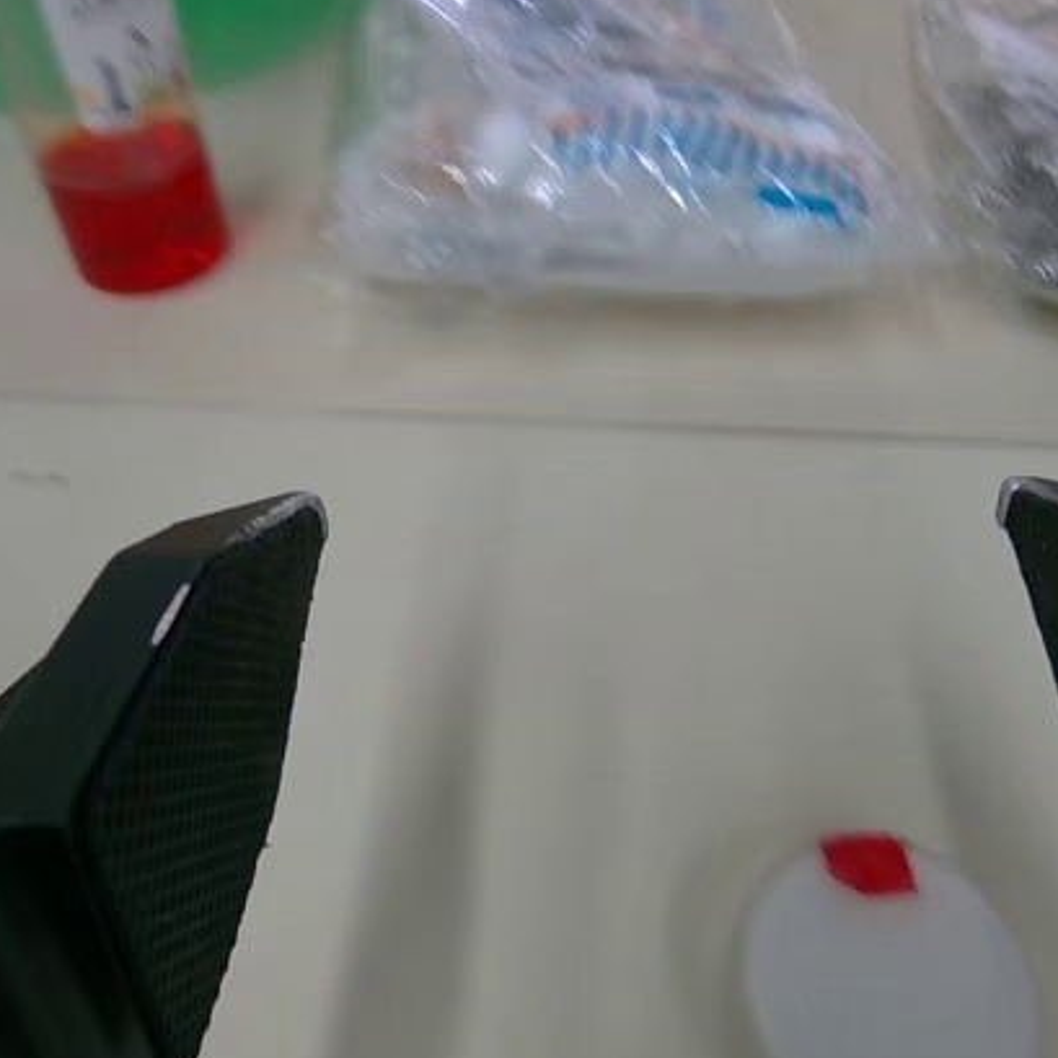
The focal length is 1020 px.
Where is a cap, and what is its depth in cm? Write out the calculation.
Pixel: (891, 968)
Endpoints: (735, 951), (1023, 951)
Size in pixels = 1023 − 735 = 288 px
Actual size ≈ 3.5 cm
Depth = focal length × actual size / size in pixels = 1020 × 3.5 / 288 = 12.4 cm
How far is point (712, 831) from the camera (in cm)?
14.4
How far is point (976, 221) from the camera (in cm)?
21.0
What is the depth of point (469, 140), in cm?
19.6
